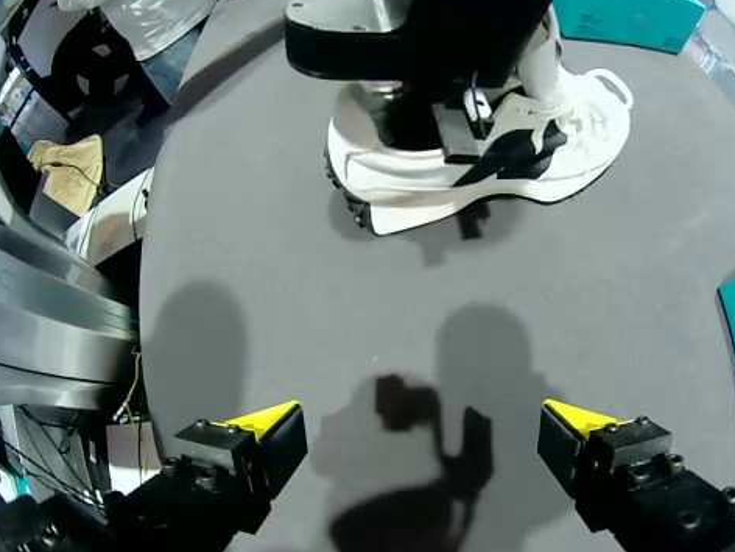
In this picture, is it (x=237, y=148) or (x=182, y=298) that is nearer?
(x=182, y=298)

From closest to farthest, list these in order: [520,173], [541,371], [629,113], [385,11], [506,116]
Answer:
[385,11] < [506,116] < [541,371] < [520,173] < [629,113]

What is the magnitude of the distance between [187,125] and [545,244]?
0.479 metres

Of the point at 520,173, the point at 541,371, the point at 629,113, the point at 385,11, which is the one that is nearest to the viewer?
the point at 385,11

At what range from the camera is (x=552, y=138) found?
0.217 meters

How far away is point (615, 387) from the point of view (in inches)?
7.86

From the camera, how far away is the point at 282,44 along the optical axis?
1.363 ft

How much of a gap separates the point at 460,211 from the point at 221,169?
0.268 metres

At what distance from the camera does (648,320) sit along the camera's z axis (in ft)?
0.683

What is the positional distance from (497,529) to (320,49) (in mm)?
325

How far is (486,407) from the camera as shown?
220mm

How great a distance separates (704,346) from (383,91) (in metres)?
0.370

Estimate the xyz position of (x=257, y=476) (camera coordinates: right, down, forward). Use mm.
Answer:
(-30, 50, 70)

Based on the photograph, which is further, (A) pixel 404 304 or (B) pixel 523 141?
(A) pixel 404 304

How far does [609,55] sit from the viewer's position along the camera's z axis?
31.2 centimetres

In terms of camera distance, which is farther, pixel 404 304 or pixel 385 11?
pixel 404 304

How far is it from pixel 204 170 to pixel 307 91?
0.155 m

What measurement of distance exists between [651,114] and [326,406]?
19.86 inches

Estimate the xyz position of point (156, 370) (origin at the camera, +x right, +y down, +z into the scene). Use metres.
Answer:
(-0.225, 0.092, 0.283)

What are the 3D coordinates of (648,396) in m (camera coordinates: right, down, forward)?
(0.233, 0.102, 0.189)

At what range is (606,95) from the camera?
0.220 meters

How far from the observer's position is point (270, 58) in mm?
406

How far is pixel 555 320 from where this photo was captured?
0.750 ft
